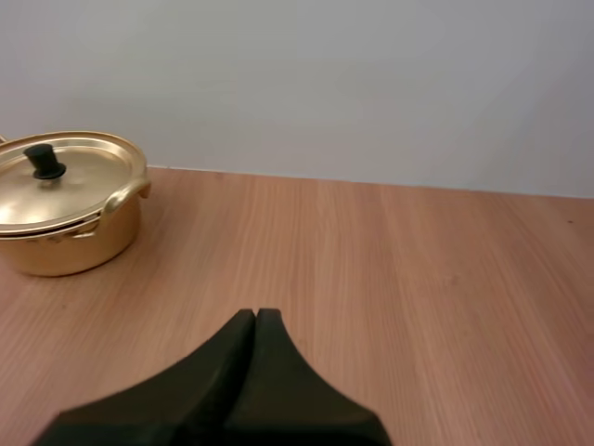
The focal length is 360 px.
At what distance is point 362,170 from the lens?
0.476 meters

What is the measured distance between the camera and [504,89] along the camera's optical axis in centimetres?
39.9

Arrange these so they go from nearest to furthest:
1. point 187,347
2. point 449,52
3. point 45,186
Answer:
point 187,347 < point 45,186 < point 449,52

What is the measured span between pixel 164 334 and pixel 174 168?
256 millimetres

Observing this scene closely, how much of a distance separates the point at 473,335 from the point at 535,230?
0.640 feet

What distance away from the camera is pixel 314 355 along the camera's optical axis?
293 mm

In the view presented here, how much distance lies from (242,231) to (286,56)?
0.196 meters

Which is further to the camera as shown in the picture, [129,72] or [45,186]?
[129,72]

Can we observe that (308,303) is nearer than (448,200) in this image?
Yes

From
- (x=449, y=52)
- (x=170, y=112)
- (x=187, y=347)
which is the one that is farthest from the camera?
(x=170, y=112)

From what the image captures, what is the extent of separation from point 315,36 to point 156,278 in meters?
0.293

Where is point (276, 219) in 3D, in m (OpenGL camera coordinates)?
(-0.027, 0.008, -0.416)

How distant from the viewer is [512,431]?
0.256 meters

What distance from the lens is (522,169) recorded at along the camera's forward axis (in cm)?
46.5

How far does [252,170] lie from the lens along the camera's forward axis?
48.1 cm

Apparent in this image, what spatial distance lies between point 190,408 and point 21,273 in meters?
0.376

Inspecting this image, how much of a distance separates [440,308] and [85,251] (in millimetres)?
333

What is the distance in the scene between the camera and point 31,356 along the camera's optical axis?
0.915 ft

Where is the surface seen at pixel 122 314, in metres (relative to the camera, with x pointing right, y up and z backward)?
(-0.154, -0.077, -0.312)

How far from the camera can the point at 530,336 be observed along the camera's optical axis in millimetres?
316

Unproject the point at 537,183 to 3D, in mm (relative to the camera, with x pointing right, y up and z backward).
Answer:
(320, 58, -477)

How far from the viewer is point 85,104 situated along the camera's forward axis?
1.417 ft

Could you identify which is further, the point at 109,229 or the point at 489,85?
the point at 489,85
